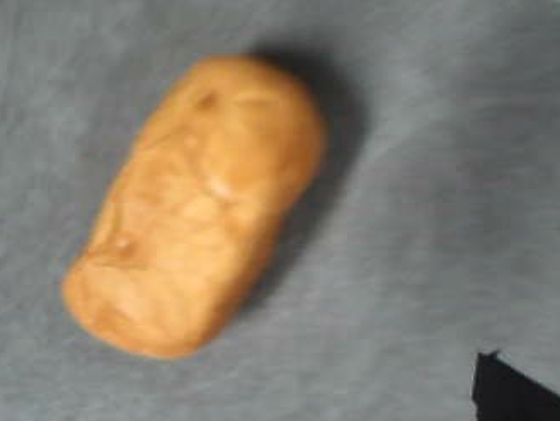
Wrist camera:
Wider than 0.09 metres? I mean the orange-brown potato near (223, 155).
No.
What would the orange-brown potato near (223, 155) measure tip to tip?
In the real world, the longest dimension of the orange-brown potato near (223, 155) is about 0.087 metres.
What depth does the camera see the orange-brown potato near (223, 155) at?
Seen from the camera, the orange-brown potato near (223, 155) lies at a depth of 0.198 metres.
